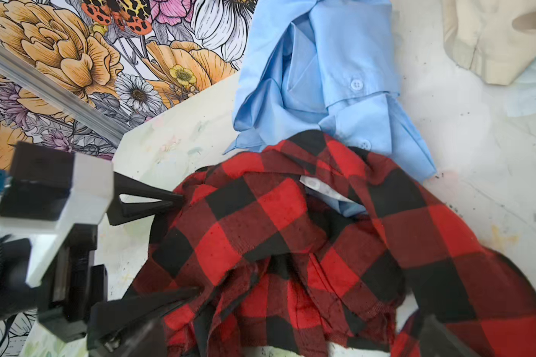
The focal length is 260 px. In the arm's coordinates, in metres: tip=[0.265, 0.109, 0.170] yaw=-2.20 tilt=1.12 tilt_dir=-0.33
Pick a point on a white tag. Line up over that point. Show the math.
White tag: pixel (323, 187)
Where the gripper would land: (390, 345)
Offset right in the image: about -0.025 m
Offset up in the image: about 0.119 m
Image right, in the arm's axes = (cos(yaw), sin(yaw)) = (cos(-2.20), sin(-2.20)) = (-0.589, -0.808)
Image up, in the arm's axes = (-sin(yaw), cos(yaw)) = (0.808, -0.589)
Move = offset right * image right + offset up * image up = -0.025 * (-0.589, -0.808) + 0.119 * (0.808, -0.589) = (0.111, -0.050) m
Target = tip + move = (0.265, 0.109) + (0.111, -0.050) = (0.376, 0.059) m
Distance to move = sqrt(0.111^2 + (-0.050)^2) = 0.122 m
Lined up to begin with (within 0.02 m)? 0.122 >= 0.02, so no
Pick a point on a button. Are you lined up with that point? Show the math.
Button: pixel (356, 83)
Where the gripper would land: (390, 345)
Offset right in the image: about 0.027 m, ignoring height (the point only appears left of the landing spot because of the viewpoint)
Offset up in the image: about 0.218 m
Image right, in the arm's axes = (cos(yaw), sin(yaw)) = (cos(-2.20), sin(-2.20)) = (-0.589, -0.808)
Image up, in the arm's axes = (-sin(yaw), cos(yaw)) = (0.808, -0.589)
Move = offset right * image right + offset up * image up = 0.027 * (-0.589, -0.808) + 0.218 * (0.808, -0.589) = (0.160, -0.150) m
Target = tip + move = (0.265, 0.109) + (0.160, -0.150) = (0.425, -0.041) m
Distance to move = sqrt(0.160^2 + (-0.150)^2) = 0.219 m
Lined up (within 0.02 m)? 0.219 >= 0.02, so no
